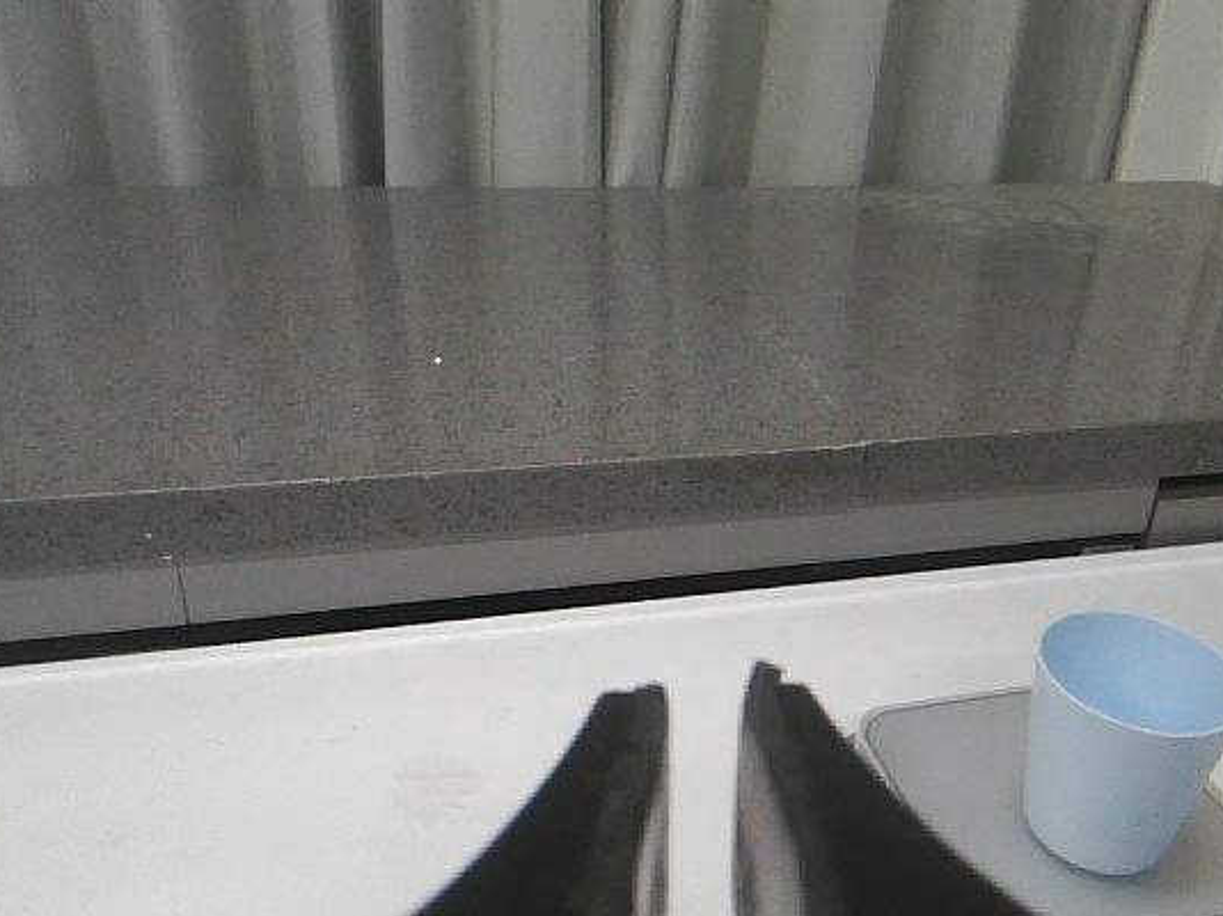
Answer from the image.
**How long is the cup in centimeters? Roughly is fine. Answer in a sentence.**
In the real world, the longest dimension of the cup is about 10 centimeters.

